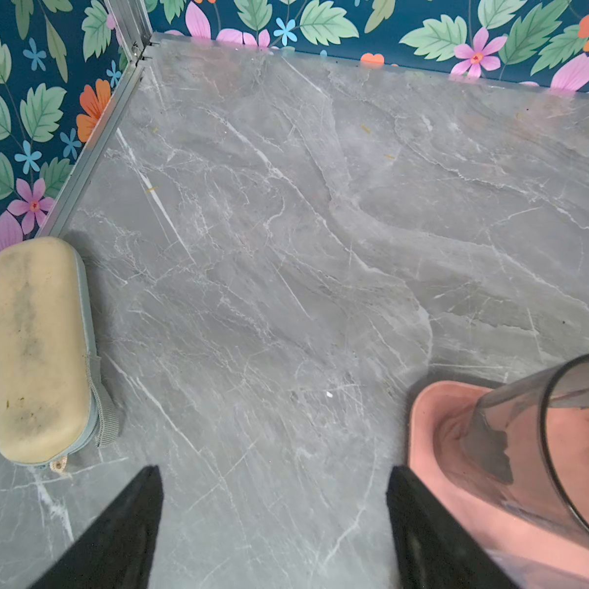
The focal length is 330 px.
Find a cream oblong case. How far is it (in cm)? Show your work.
Position in the image: (52, 408)
Endpoints: (16, 244), (63, 458)
Apparent size = √((63 − 16)² + (458 − 244)²) = 219 px
Physical size ≈ 17.5 cm
Distance from the camera = focal length × physical size ÷ apparent size = 330 × 17.5 ÷ 219 = 26.4 cm
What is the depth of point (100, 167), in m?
0.383
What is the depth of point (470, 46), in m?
0.425
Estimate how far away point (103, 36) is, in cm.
46.1
